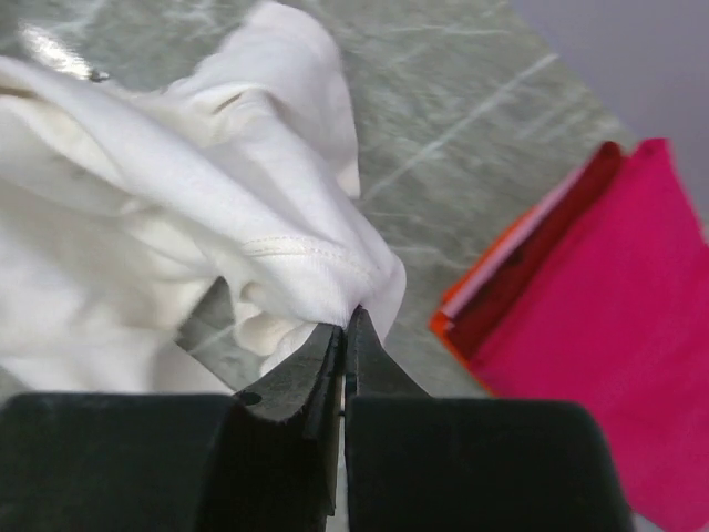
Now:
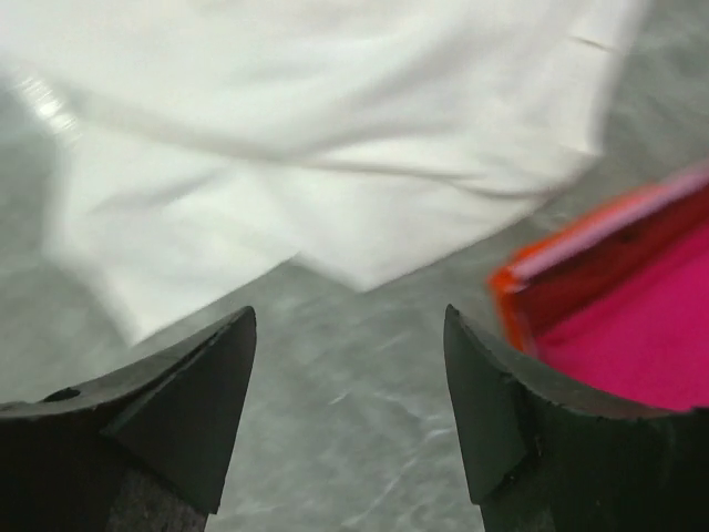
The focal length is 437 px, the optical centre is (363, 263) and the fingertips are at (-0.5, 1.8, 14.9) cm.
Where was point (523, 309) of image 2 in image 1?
[456, 341]
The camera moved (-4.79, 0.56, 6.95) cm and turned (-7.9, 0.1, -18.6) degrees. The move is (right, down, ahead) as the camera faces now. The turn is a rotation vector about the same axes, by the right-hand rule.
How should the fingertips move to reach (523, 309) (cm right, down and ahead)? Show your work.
Match in image 1: (456, 341)
Lens distortion: small
With the camera's turn undone = (456, 341) rotated by (7.9, -0.1, 18.6) degrees = (434, 306)
Shift in x = 434 - 523 = -89 px
Pixels from centre = 434 - 363 = 71 px
Depth = (focal length × move right - pixels from centre × move ahead) / shift = (437 × (-4.79) - 71 × 6.95) / (-89) = (-2093.23 - 493.45) / (-89) = -2586.68 / (-89) = 29.1 cm
Right of the camera = (x - centre x) × depth / focal length = (523 - 363) × 29.1 / 437 = 10.7 cm
Down from the camera = (y - centre y) × depth / focal length = (309 - 263) × 29.1 / 437 = 3.1 cm
Offset = (right, down, depth) - fingertips = (10.7, 3.1, 29.1) - (-0.5, 1.8, 14.9) = (11.2, 1.3, 14.2) cm
Between the fingers? no
